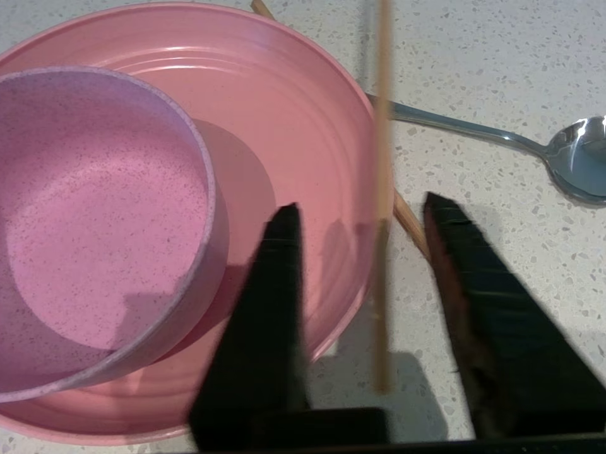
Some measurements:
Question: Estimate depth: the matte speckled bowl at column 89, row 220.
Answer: about 19cm

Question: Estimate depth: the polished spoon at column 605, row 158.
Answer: about 19cm

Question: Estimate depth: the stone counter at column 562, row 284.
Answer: about 18cm

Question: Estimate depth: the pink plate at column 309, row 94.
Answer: about 21cm

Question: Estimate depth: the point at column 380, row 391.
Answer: about 17cm

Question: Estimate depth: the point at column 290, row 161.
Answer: about 21cm

